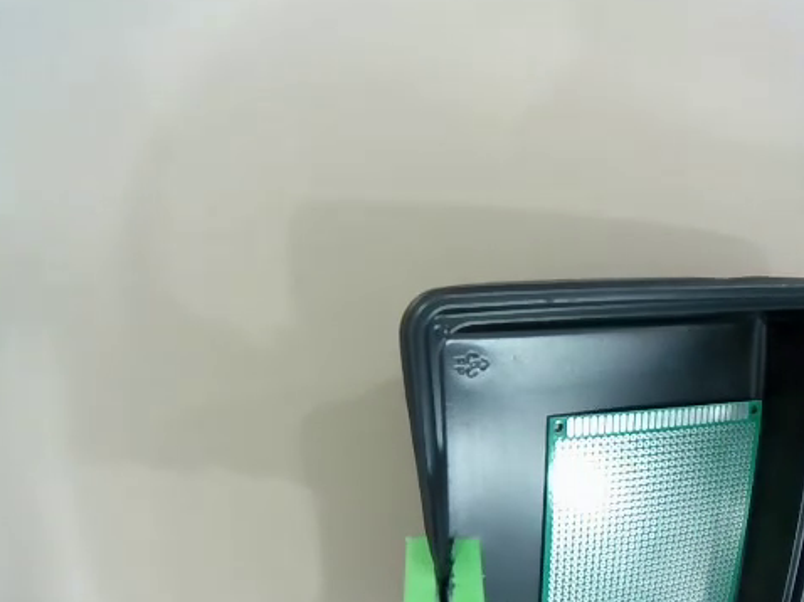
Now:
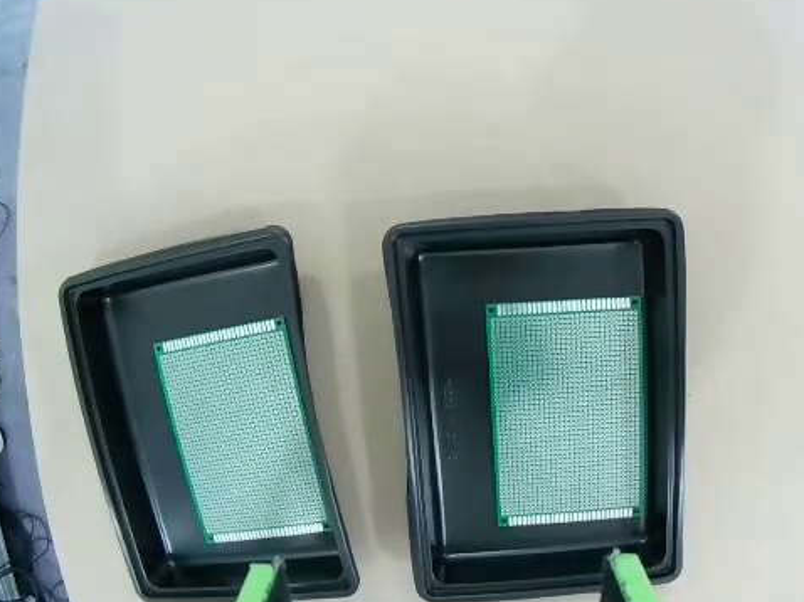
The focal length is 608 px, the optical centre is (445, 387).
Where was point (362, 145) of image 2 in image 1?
out of view
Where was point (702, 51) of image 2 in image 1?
[194, 4]
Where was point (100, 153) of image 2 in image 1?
out of view
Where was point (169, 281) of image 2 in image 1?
out of view
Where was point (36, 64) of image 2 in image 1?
out of view
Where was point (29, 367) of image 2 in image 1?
out of view
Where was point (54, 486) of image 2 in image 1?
out of view
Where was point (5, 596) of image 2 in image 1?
out of view
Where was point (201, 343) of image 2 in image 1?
out of view
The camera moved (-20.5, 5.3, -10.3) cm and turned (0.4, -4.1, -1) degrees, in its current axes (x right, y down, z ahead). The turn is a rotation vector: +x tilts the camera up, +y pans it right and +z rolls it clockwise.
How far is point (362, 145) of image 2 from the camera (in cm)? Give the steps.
Match in image 1: out of view, so can't triangulate
Depth ≈ 28.8 cm
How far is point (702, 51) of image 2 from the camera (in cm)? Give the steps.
Match in image 1: (194, 4)
Lens distortion: too large to triangulate
Depth ≈ 26.9 cm
